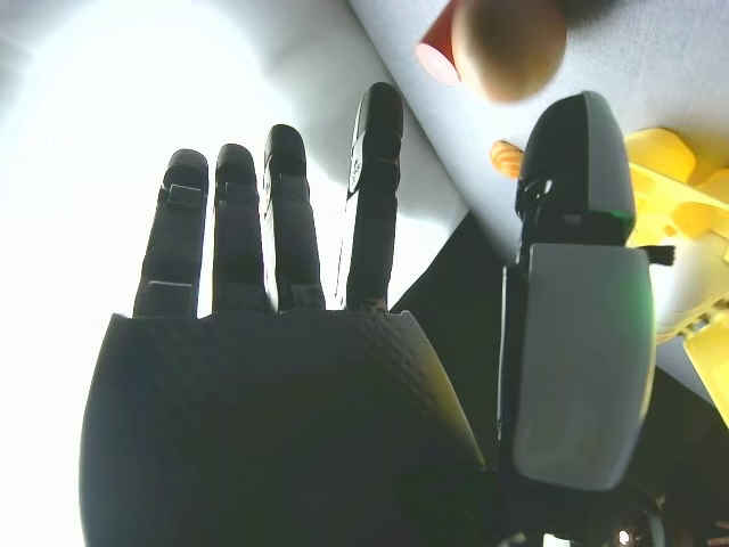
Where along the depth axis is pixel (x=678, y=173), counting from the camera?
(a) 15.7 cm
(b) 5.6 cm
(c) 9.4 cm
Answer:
(a) 15.7 cm
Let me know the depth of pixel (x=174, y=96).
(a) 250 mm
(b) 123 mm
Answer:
(a) 250 mm
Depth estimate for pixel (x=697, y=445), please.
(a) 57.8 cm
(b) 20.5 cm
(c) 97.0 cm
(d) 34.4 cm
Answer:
(a) 57.8 cm
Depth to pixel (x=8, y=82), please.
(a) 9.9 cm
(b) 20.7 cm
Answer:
(b) 20.7 cm
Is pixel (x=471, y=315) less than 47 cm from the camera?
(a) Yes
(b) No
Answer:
(b) No
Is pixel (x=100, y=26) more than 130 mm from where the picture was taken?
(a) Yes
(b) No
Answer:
(a) Yes
